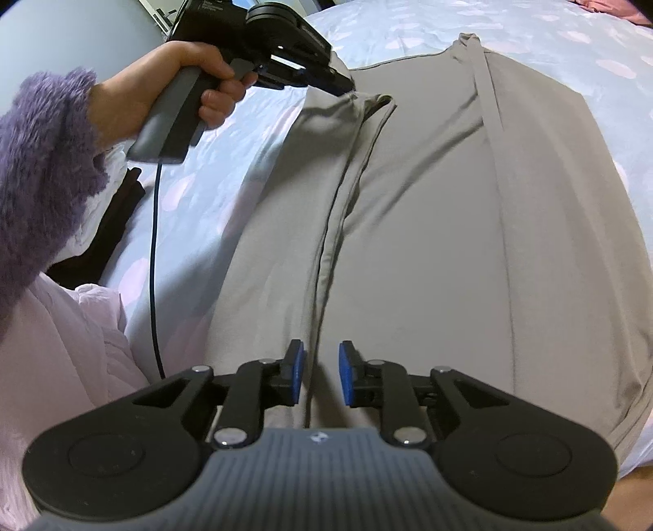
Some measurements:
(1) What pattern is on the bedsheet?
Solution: It has pale pink and whitish oval-like spots on light blue.
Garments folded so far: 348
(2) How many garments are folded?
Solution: 348 garments have been folded so far.
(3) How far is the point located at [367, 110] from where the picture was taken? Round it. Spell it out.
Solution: Twenty-eight centimetres.
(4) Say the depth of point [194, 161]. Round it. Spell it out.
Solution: Forty-four centimetres.
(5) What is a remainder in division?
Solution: It is the amount left over when one whole number doesn't divide evenly by another.
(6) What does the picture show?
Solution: A beige garment lies on a pale blue bed while a hand in a fuzzy purple sleeve holds a black and grey gripper at its upper left edge, with another gripper's jaws in the foreground.
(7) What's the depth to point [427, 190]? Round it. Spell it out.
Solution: Twenty-one centimetres.
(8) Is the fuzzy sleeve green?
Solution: No, the fuzzy sleeve is purple.
